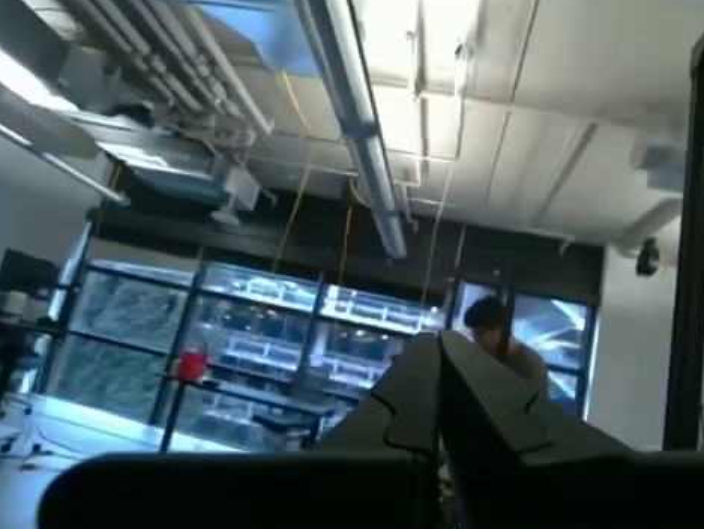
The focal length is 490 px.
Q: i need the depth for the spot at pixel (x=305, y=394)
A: 4.78 metres
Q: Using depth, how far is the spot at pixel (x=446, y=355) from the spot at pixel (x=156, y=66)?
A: 3.92 metres
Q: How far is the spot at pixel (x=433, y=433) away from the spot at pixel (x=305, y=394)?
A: 4.90 metres
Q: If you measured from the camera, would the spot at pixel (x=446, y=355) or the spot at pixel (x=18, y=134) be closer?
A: The spot at pixel (x=446, y=355)
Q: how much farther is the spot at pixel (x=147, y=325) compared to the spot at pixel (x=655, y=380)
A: 1.30 metres
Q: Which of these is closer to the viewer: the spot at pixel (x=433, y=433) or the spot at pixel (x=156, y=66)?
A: The spot at pixel (x=433, y=433)
